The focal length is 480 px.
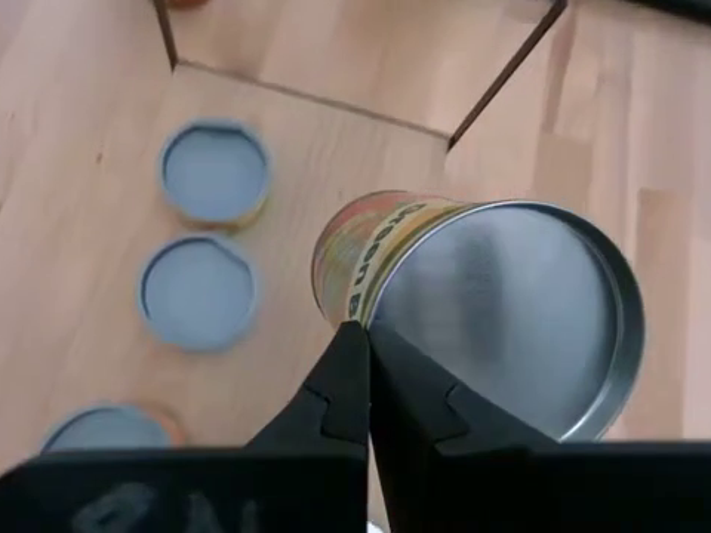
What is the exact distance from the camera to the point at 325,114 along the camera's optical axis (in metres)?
0.328

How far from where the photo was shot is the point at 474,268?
4.93 inches

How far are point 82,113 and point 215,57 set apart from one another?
0.111 metres

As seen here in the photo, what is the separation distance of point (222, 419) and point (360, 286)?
19.1 cm

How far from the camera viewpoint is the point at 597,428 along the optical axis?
12.4 centimetres

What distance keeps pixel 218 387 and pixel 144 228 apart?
10.7cm

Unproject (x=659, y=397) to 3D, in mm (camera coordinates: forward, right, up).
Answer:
(372, 229, -99)

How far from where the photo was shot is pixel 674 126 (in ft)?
1.444

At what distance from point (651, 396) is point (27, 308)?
1.481ft

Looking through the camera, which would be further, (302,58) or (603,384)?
(302,58)

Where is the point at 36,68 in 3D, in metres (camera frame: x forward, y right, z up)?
(0.348, -0.244, 0.151)

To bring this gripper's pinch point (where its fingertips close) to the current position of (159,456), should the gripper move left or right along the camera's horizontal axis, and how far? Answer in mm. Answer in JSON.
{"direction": "left", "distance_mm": 18}

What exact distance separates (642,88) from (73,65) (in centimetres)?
48.5

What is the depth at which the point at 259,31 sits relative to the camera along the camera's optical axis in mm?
388

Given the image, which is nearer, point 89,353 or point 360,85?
point 89,353

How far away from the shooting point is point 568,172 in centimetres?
40.7

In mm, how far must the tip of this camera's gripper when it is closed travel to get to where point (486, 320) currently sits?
35

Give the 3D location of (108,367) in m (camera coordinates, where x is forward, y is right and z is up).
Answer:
(0.266, -0.142, -0.058)

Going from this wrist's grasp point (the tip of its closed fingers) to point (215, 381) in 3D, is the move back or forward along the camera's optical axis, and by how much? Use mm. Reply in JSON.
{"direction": "forward", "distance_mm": 166}

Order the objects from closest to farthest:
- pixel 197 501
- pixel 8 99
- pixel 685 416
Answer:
pixel 197 501 < pixel 8 99 < pixel 685 416

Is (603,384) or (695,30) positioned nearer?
(603,384)

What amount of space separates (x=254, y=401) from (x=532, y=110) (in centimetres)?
33.0

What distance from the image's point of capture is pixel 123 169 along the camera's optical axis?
1.115ft

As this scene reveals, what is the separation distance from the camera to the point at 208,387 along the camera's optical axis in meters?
0.274

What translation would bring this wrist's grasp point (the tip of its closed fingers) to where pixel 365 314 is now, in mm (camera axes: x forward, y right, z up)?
(-2, -2, 7)

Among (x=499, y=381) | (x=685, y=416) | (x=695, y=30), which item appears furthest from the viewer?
(x=695, y=30)

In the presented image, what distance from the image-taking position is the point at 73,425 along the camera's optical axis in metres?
0.209
